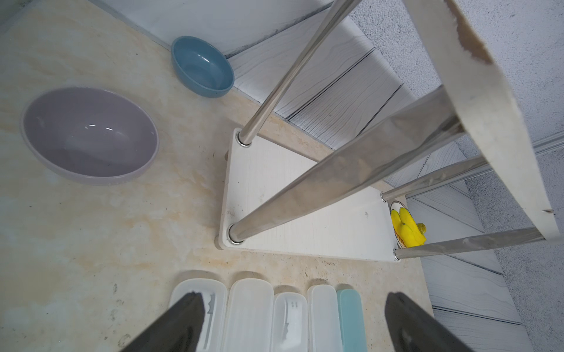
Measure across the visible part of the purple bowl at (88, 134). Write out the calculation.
Physical span ≈ 11.3 cm
Edge pixels: (78, 182), (100, 89)
Span in pixels = √((100 - 78)² + (182 - 89)²) = 96 px
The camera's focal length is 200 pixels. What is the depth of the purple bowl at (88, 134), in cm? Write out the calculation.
Depth = focal length × physical span / span in pixels = 200 × 11.3 / 96 = 23.5 cm
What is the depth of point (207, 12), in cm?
36.3
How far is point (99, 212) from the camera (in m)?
0.250
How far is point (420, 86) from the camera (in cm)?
48.9
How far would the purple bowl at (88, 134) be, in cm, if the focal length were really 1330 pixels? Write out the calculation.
Depth = focal length × physical span / span in pixels = 1330 × 11.3 / 96 = 156.6 cm
